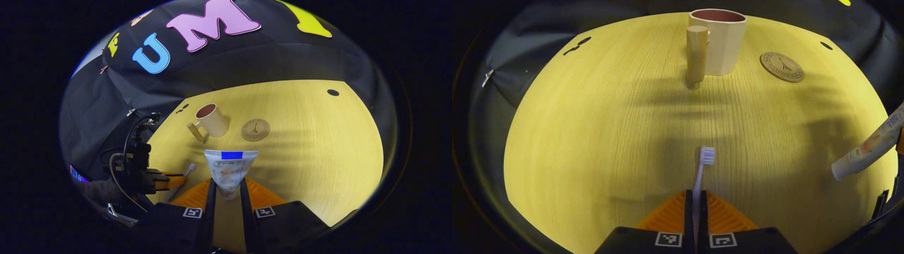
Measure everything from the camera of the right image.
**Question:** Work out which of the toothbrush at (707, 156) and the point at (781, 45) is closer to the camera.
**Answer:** the toothbrush at (707, 156)

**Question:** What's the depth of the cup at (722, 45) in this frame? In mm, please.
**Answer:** 160 millimeters

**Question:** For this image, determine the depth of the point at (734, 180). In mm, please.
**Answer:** 145 millimeters

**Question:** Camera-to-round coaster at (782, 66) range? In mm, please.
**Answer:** 207 millimeters

